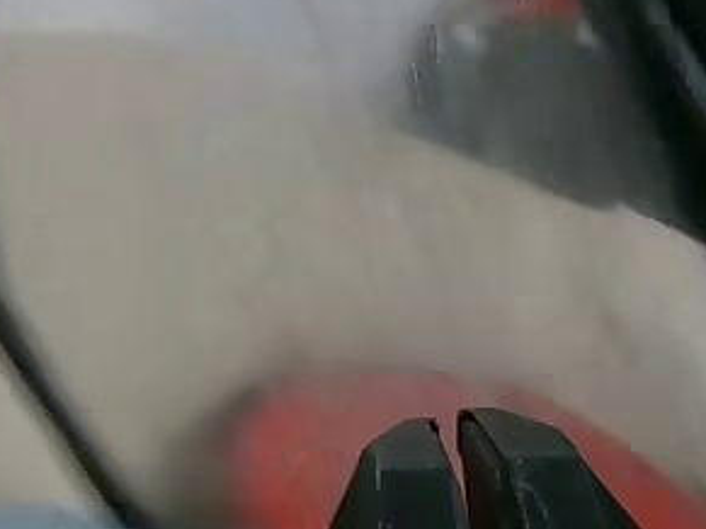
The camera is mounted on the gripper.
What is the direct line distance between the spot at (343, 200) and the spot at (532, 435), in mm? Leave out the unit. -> 88
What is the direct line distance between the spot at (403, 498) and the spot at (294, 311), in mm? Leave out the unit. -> 110
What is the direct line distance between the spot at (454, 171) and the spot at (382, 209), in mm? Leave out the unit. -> 19
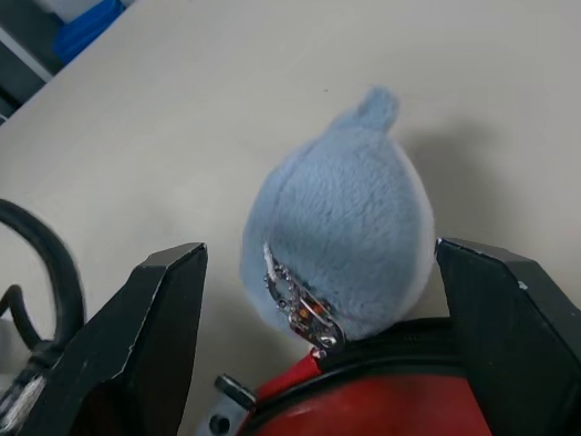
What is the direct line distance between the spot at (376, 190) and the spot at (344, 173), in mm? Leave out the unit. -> 11
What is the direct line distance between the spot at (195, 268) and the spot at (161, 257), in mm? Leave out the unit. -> 8
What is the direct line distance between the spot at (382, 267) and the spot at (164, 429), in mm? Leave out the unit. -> 73
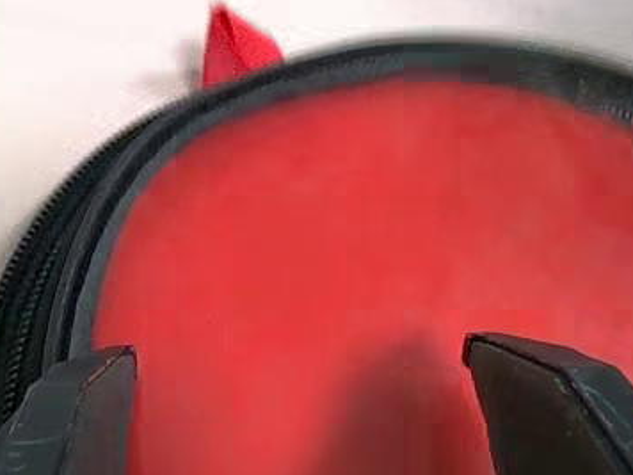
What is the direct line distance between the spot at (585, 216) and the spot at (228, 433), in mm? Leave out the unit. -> 82
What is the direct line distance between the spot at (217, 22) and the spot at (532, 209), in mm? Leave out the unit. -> 86
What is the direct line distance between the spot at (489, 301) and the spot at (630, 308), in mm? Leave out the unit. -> 25
